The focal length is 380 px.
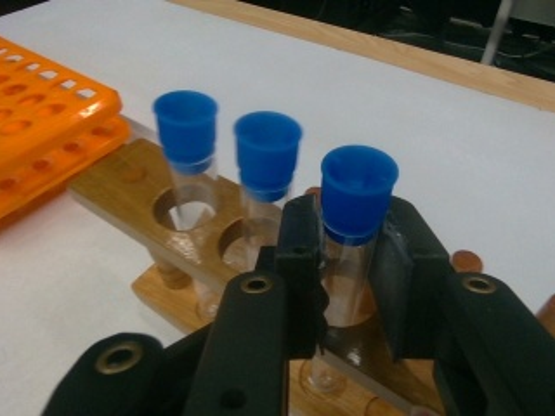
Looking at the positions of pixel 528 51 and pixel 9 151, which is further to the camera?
pixel 528 51

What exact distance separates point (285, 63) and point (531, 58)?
5.665 ft

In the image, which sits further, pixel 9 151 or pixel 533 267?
pixel 9 151

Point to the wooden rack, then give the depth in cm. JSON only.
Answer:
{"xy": [127, 195], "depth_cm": 13.5}

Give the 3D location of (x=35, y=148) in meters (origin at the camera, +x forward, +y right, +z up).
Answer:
(0.228, -0.139, 0.035)

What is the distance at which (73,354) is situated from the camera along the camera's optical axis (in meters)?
0.19

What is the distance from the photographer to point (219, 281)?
107 mm

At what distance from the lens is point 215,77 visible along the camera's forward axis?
0.36 metres

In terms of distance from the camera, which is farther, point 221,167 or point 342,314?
point 221,167

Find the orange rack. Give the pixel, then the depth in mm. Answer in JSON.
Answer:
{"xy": [18, 130], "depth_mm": 243}

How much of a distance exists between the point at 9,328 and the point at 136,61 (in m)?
0.29

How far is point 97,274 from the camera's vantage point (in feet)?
0.71

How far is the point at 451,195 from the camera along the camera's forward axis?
0.24m

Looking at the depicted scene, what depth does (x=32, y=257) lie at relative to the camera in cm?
22.9

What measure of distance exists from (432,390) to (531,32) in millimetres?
2152

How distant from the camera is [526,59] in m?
1.58

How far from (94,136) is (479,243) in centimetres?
25.8

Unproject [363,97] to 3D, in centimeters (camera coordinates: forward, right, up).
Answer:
(32.5, 7.6, 9.6)

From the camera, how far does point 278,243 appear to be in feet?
0.26
